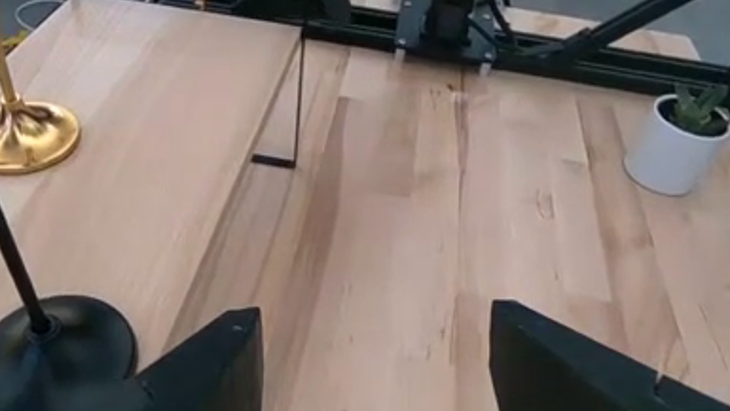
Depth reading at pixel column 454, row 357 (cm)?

47.3 cm

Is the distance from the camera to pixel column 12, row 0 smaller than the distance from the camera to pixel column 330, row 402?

nope

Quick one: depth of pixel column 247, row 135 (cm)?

39.8 cm

